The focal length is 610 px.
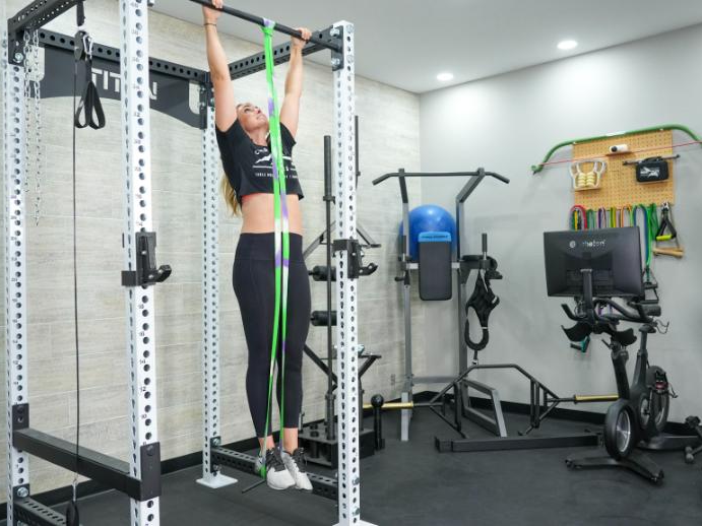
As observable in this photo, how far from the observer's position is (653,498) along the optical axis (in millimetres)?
3088

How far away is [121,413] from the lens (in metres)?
3.43

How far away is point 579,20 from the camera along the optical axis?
3.96 meters

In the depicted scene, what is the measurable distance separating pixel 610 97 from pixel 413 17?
1691 millimetres

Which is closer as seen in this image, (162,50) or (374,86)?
(162,50)

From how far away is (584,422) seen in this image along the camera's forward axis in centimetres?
464

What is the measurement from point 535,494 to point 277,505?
1349 mm

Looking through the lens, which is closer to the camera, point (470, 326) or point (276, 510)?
point (276, 510)

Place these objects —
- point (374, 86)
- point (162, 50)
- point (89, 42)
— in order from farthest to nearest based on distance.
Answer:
point (374, 86) > point (162, 50) > point (89, 42)

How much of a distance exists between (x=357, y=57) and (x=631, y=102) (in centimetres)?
204

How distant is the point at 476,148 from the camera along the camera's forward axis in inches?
207

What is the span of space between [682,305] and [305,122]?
2970 mm

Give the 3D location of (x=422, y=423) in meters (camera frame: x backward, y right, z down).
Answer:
(-4.76, 0.56, 1.26)

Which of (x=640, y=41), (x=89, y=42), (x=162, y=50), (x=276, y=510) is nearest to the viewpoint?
(x=89, y=42)

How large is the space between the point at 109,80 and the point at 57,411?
5.53 ft

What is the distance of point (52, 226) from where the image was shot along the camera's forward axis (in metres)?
3.18

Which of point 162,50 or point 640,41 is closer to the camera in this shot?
point 162,50

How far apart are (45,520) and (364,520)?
137cm

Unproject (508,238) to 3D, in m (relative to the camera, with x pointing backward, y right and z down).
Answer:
(-5.04, 1.31, -0.21)

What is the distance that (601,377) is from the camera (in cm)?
456

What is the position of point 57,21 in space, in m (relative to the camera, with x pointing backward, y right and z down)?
(-3.21, -1.53, -1.26)

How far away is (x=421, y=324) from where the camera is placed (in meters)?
5.61

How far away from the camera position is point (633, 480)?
3351mm
